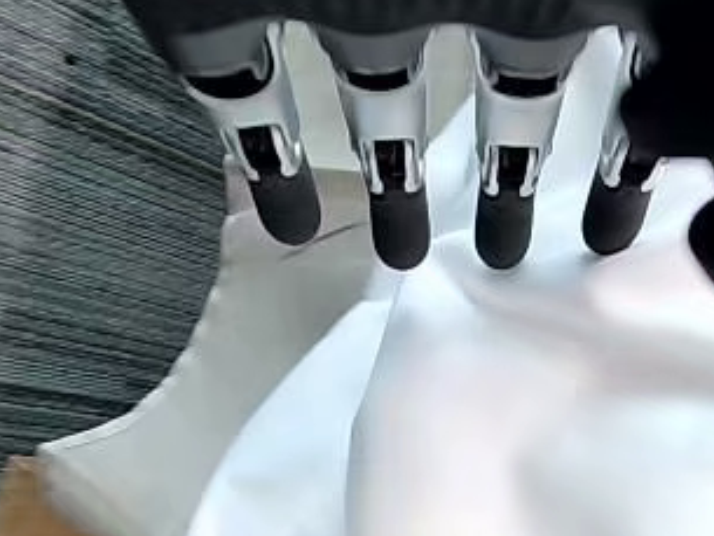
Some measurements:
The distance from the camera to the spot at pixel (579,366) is 0.174 meters.
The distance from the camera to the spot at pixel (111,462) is 0.312 meters.
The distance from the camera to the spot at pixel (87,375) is 0.617 meters.
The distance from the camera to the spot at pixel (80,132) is 0.614 meters.
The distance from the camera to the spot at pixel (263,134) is 0.138 meters.
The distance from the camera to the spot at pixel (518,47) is 0.115 meters.
